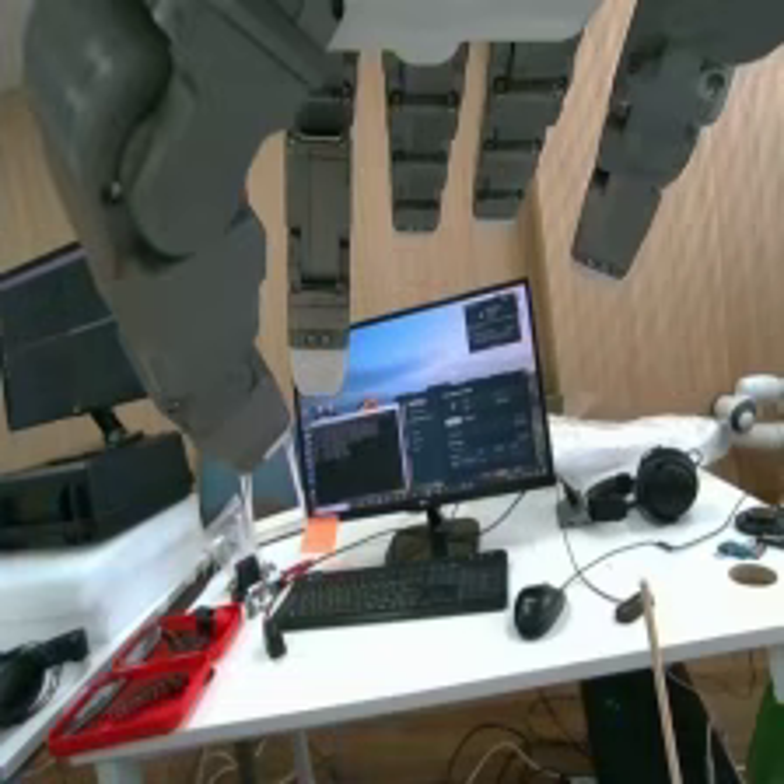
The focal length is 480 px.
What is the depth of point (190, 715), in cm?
71.5
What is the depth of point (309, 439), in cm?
109.0
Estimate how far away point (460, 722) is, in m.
1.73
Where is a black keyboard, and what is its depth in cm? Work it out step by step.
Pixel: (477, 582)
Endpoints: (286, 604), (506, 580)
Size in the image = √((506 − 286)² + (604 − 580)²) = 221 px
Real size ≈ 41.9 cm
Depth = focal length × real size ÷ size in the image = 480 × 41.9 ÷ 221 = 91.0 cm
